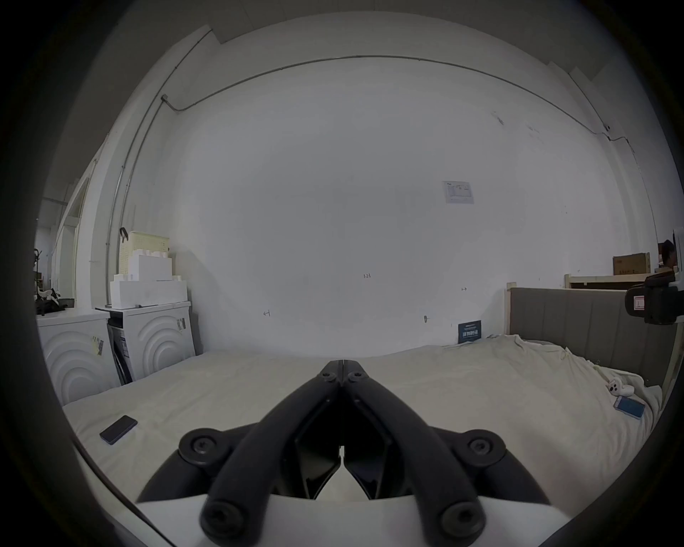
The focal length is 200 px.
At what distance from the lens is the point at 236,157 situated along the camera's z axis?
1280mm

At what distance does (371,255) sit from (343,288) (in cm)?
25.7

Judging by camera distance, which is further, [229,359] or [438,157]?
[438,157]

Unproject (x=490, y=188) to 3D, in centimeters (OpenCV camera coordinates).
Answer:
(105.5, -61.1, 111.1)

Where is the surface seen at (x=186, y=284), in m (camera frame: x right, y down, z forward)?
(-1.159, 0.078, 1.204)

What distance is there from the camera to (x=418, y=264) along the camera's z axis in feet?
3.774

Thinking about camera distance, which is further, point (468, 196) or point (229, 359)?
point (468, 196)

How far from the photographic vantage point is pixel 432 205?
1.150 meters

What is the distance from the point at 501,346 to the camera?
2.702 ft

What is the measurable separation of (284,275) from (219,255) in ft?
1.783

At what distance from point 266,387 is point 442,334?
1.023 metres

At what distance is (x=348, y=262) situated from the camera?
1184 millimetres

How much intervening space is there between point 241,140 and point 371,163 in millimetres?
1086

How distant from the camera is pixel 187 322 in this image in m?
1.110

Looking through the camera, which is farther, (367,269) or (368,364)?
(367,269)

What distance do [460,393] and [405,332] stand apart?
59.3 cm

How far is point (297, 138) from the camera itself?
123.7 centimetres

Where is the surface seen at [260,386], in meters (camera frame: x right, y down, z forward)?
(-0.349, 0.476, 0.724)

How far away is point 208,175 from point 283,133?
713mm

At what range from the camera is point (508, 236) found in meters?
1.092

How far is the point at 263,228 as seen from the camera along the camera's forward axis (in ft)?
4.057
